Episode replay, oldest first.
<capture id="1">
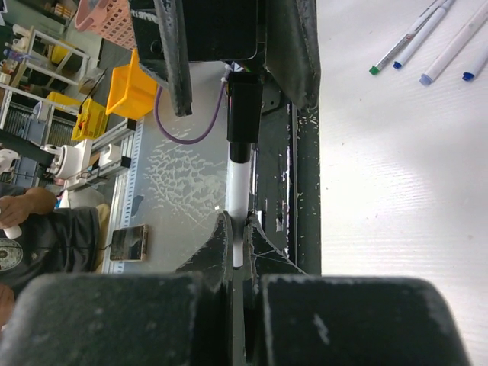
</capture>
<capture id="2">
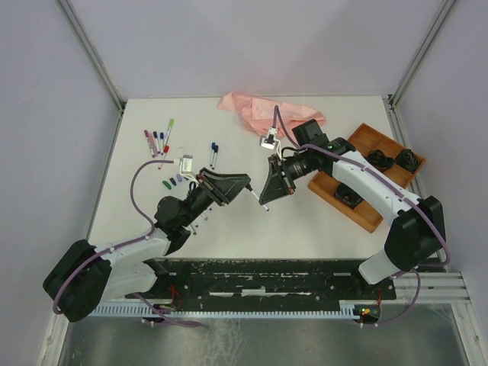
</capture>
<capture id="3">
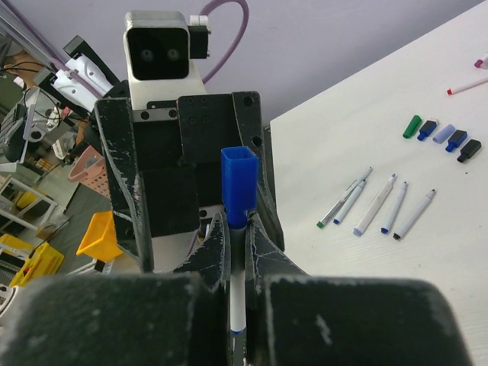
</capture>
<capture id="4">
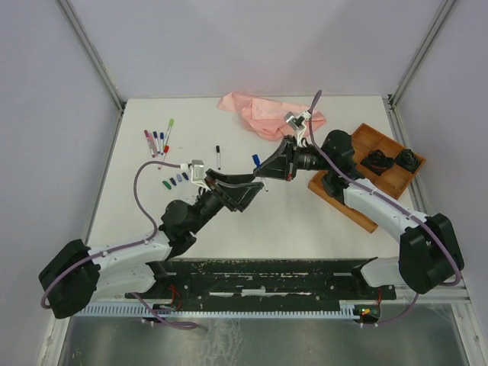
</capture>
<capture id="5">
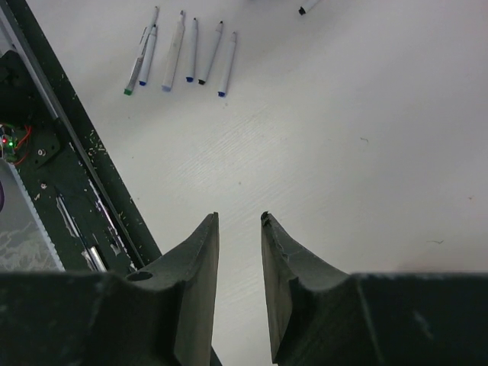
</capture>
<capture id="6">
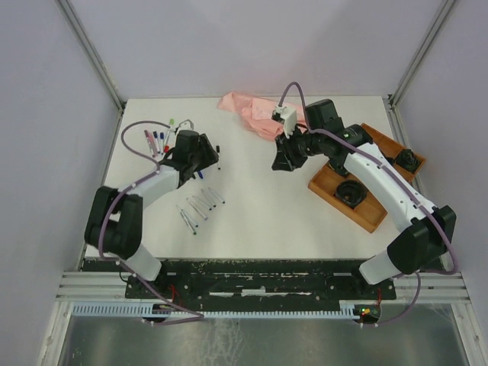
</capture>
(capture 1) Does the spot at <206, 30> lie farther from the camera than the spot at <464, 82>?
nope
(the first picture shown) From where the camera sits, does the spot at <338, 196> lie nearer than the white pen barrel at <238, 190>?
nope
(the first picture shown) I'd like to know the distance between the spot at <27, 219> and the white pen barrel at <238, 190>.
111.4 centimeters
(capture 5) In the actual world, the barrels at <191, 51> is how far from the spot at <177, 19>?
5.5 centimeters
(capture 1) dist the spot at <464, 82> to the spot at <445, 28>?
7.0 centimeters
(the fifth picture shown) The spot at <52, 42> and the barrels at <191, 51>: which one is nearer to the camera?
the barrels at <191, 51>
